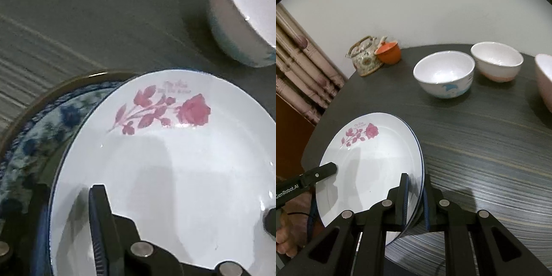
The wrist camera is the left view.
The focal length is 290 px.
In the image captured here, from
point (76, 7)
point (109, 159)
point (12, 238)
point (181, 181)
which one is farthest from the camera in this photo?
point (76, 7)

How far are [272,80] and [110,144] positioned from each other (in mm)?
254

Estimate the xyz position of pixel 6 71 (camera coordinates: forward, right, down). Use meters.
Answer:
(0.174, -0.085, -0.043)

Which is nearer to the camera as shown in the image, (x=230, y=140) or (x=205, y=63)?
(x=230, y=140)

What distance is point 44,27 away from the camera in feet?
0.646

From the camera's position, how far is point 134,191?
0.482ft

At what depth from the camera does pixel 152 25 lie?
0.811 feet

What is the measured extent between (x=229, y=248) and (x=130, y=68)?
14.8cm

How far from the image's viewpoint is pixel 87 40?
211 mm

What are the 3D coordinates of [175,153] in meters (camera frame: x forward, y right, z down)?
(0.164, 0.021, 0.009)

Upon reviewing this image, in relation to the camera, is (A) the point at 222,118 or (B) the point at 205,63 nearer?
(A) the point at 222,118

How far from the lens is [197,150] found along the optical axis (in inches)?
6.74

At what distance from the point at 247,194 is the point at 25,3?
211 millimetres

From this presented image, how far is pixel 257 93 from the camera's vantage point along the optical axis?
289 millimetres

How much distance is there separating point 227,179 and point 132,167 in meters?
0.068

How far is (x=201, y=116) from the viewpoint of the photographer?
0.556 feet

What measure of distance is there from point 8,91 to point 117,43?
0.096 meters

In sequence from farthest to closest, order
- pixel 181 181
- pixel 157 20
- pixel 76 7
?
pixel 157 20
pixel 76 7
pixel 181 181

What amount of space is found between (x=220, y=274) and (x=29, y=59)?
0.569 ft

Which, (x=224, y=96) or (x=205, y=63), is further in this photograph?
(x=205, y=63)

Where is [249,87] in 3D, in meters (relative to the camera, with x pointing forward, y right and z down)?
(0.285, 0.117, -0.048)

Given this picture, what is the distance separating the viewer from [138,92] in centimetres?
14.0

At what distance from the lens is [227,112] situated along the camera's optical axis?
0.174 metres
